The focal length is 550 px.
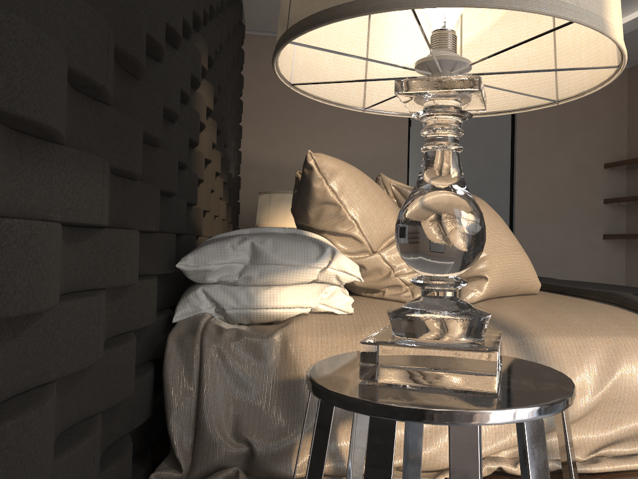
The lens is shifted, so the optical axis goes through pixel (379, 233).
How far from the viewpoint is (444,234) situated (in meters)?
0.69

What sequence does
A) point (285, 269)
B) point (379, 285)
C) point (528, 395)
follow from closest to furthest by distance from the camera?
point (528, 395) < point (285, 269) < point (379, 285)

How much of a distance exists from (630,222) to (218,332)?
15.3 feet

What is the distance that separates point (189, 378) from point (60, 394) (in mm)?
406

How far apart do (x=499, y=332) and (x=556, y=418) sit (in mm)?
144

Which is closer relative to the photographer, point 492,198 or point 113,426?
point 113,426

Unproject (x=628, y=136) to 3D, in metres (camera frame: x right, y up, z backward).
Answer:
(2.32, 0.90, -5.10)

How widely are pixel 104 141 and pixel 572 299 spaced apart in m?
1.48

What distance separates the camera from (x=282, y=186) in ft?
14.9

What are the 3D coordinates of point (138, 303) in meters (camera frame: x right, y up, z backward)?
(-0.48, -0.14, -1.10)

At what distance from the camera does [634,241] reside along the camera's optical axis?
5000 mm

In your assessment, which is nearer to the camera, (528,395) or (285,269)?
(528,395)

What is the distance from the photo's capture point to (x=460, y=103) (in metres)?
0.75

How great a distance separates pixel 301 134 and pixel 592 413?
12.0 feet

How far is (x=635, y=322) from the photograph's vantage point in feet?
5.05

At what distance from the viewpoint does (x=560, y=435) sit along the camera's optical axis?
778 mm

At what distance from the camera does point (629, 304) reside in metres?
1.66

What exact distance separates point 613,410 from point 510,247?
59cm

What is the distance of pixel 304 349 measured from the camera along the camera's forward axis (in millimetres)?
1243

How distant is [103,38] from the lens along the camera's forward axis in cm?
78

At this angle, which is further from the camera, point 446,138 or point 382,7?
point 446,138

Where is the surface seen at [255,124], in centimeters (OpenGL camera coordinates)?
(-102, 90, -452)

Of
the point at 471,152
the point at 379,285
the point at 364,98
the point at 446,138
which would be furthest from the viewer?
the point at 471,152
